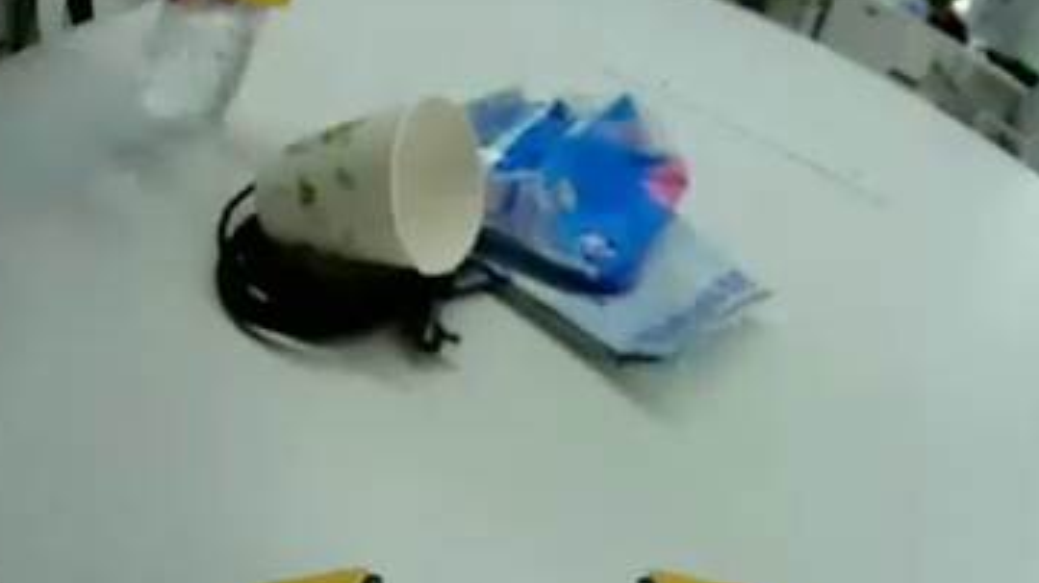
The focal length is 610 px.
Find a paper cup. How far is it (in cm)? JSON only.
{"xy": [385, 189], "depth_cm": 21.7}
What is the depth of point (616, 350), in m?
0.255
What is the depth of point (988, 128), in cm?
213.0
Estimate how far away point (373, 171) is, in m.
0.217
